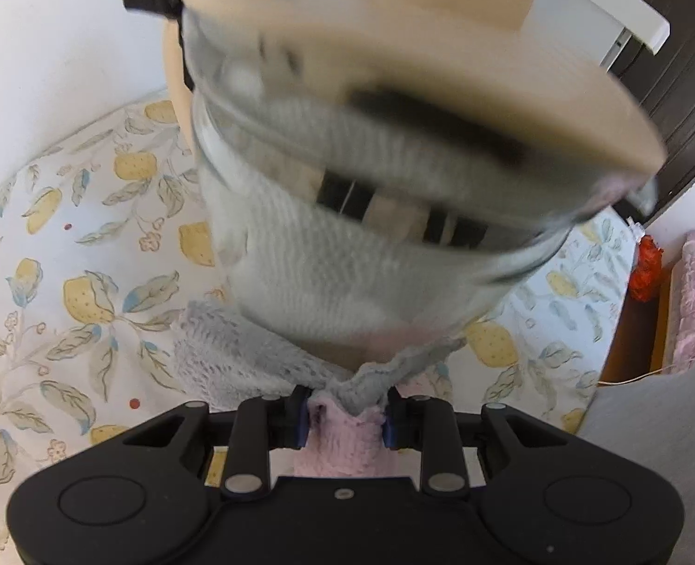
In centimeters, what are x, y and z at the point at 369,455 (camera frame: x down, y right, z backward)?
(6.2, 0.8, -11.3)

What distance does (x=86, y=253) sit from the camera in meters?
0.195

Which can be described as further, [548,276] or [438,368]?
[548,276]

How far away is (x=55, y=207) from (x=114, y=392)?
171 mm

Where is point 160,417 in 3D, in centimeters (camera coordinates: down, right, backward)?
(3.6, -5.1, -7.9)

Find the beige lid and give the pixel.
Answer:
[509, 85]

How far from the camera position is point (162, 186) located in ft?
0.775

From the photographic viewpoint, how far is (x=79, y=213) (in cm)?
20.8

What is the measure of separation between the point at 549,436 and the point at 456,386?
0.475ft

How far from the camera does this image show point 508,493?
2.02 inches

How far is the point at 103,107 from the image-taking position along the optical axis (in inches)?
10.30

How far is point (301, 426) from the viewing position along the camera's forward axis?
0.328 ft

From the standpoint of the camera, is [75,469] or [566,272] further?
[566,272]

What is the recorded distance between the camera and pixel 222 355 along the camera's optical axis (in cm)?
13.0

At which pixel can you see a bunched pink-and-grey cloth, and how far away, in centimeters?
(300, 364), 12.2 centimeters

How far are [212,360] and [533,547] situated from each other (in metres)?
0.128

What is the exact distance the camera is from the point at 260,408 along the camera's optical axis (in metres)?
0.090

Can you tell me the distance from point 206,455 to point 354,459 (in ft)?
0.180

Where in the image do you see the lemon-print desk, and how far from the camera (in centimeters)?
(67, 257), 18.9 centimeters

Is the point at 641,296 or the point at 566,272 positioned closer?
the point at 566,272
